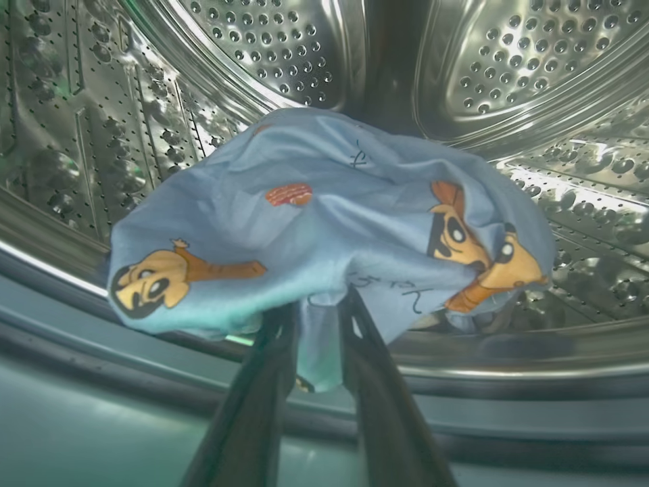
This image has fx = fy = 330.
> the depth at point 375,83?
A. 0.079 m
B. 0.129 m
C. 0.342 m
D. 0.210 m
C
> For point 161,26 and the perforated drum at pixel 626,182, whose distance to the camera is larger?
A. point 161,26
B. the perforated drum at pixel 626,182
A
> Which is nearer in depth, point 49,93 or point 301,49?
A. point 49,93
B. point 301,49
A
